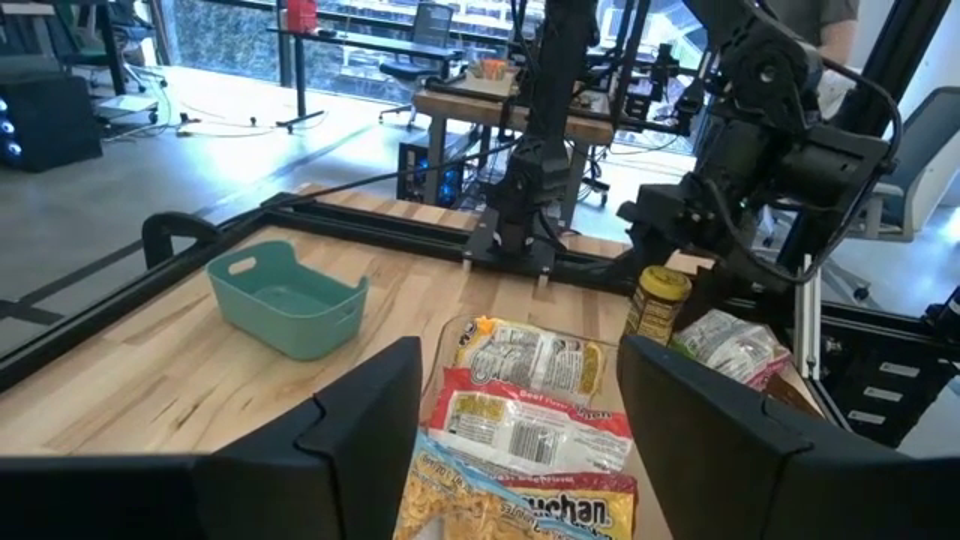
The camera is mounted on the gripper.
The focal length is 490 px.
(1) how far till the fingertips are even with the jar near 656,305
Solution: Counting only the direction the gripper points, the jar near 656,305 is ahead of the jaw tips by 35.1 centimeters.
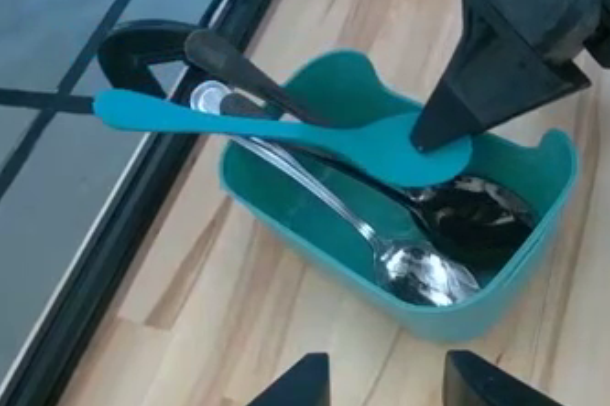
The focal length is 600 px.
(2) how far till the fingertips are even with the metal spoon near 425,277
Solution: Counting only the direction the gripper points, the metal spoon near 425,277 is ahead of the jaw tips by 15.7 centimeters.
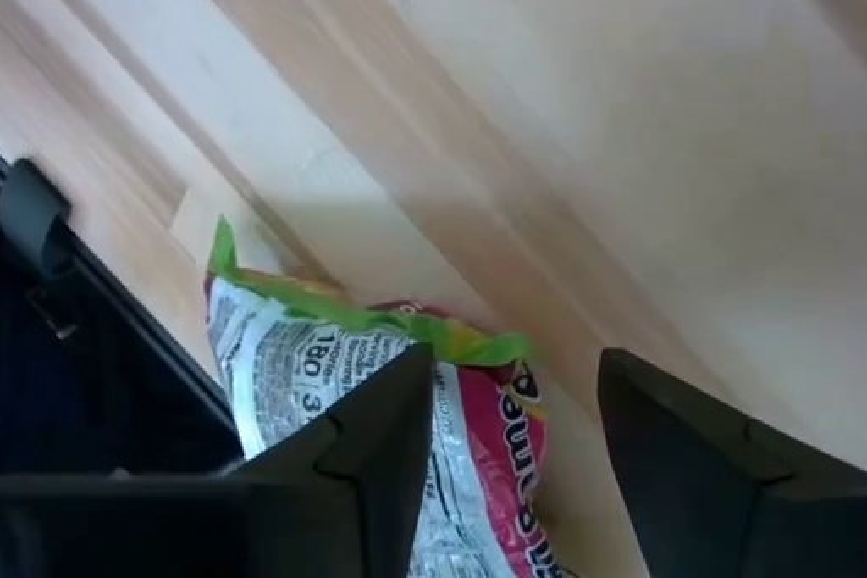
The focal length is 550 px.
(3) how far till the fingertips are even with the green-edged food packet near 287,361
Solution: Counting only the direction the gripper points, the green-edged food packet near 287,361 is ahead of the jaw tips by 1.8 centimeters.
